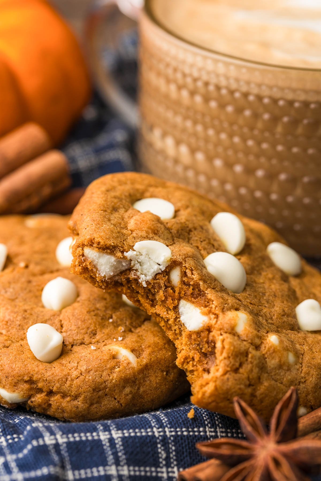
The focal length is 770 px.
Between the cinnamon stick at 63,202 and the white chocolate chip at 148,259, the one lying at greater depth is the cinnamon stick.
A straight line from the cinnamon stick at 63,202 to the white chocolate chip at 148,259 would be 78 mm long.
